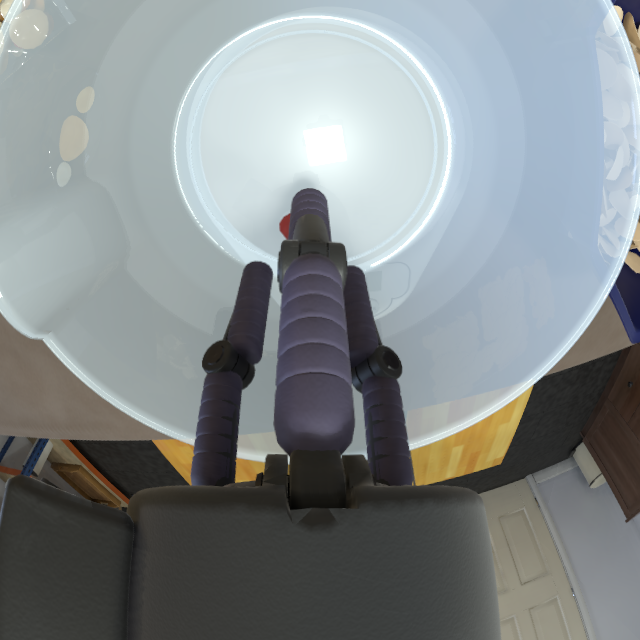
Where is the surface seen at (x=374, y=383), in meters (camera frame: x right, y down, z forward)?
(0.019, 0.022, 0.109)

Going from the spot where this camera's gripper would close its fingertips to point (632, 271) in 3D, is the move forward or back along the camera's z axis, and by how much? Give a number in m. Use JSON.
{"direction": "forward", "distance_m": 0.034}

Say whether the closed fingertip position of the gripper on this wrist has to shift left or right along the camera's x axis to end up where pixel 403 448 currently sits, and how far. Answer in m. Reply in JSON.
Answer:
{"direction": "right", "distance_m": 0.032}

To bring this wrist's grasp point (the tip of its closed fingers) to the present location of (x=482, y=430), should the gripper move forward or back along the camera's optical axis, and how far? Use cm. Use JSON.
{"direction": "forward", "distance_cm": 138.5}

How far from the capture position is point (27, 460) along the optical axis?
1051 mm

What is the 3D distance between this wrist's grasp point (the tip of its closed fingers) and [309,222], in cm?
3.8

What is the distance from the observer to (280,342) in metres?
0.06

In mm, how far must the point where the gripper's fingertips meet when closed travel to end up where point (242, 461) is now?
1636

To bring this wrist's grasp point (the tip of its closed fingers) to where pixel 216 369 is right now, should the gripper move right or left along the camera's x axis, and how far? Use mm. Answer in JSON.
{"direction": "left", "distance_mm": 29}

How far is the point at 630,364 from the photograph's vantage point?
121.0cm

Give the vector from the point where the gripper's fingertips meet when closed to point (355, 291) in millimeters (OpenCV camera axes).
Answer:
(20, 9, 2)

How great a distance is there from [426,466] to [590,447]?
4.180ft

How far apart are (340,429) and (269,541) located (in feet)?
0.07

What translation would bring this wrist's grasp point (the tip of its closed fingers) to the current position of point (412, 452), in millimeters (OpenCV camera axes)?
(494, 720, 1429)

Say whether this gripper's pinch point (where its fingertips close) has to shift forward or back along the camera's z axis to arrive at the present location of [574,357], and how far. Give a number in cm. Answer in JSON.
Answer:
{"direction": "forward", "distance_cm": 14.6}

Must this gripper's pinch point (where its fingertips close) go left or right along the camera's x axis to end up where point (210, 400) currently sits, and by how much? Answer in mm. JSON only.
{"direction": "left", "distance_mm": 30}

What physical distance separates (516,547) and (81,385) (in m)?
2.53

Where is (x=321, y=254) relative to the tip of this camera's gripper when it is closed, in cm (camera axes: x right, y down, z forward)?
(0.6, 0.5, -5.5)

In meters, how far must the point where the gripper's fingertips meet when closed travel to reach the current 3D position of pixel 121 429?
0.31

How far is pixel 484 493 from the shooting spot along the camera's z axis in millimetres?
1964
